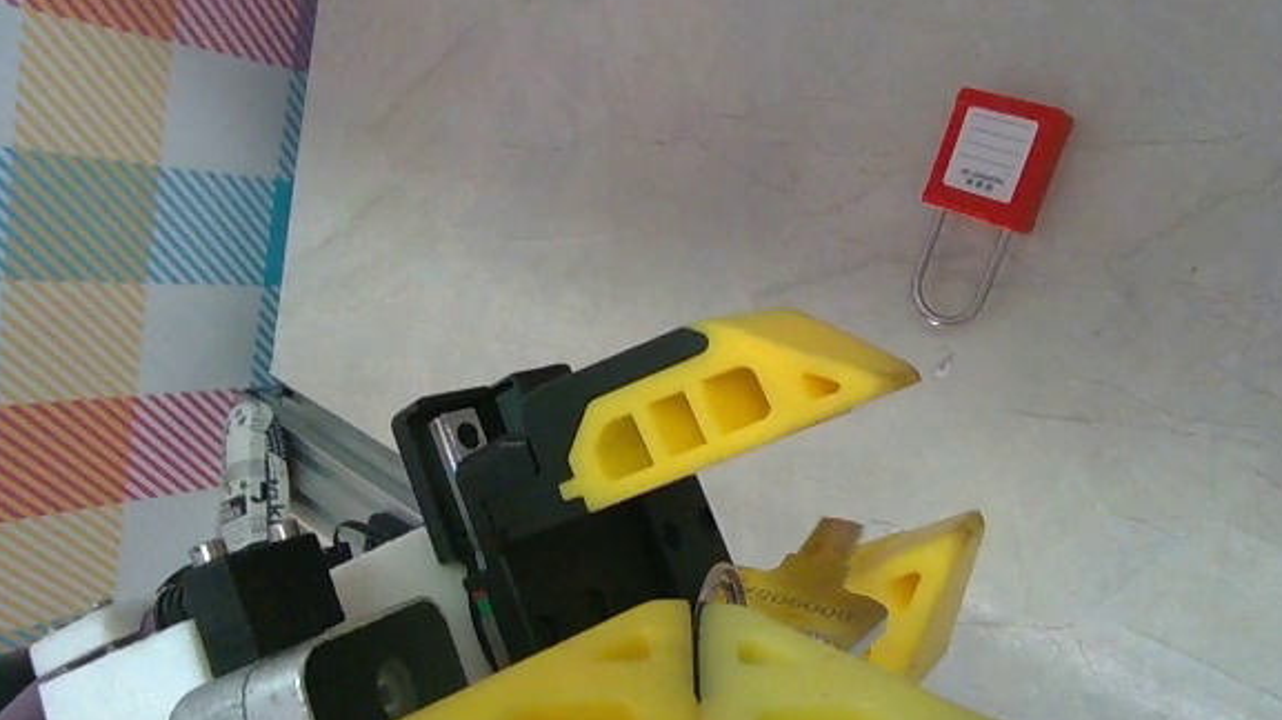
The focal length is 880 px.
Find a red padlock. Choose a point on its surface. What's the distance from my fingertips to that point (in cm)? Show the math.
Where the fingertips would meet: pixel (694, 652), depth ~ 9.3 cm
Red padlock: pixel (1005, 143), depth ~ 31.3 cm
Ahead = object depth - fingertip depth = 31.3 - 9.3 = 22.0 cm
Right of the fingertips ~ 11.5 cm
Down from the fingertips ~ -10.0 cm
Straight-line distance = sqrt(ahead**2 + right**2 + down**2) = sqrt(22.0**2 + 11.5**2 + (-10.0)**2) = 26.8 cm
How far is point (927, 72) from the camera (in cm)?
35.1
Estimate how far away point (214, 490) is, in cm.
71.6
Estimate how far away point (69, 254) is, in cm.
59.2
